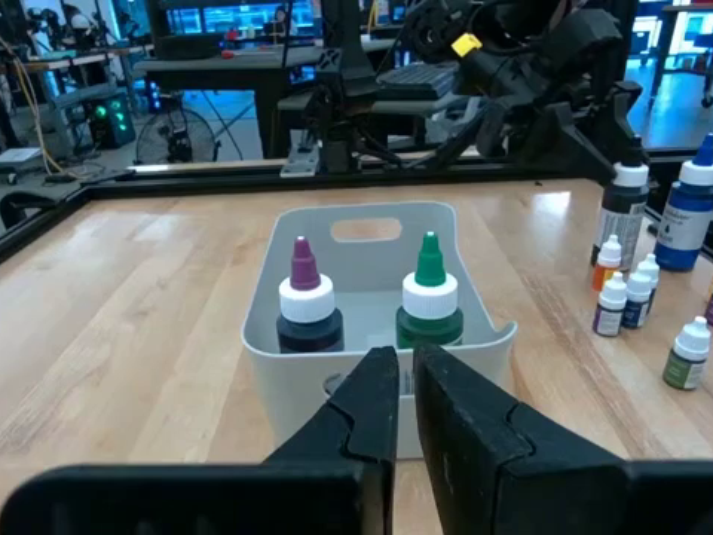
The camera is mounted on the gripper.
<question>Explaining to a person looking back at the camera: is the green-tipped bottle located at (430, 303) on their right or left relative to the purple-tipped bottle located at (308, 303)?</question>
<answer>left</answer>
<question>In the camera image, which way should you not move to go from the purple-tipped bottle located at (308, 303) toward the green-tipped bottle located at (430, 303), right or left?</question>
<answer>left</answer>
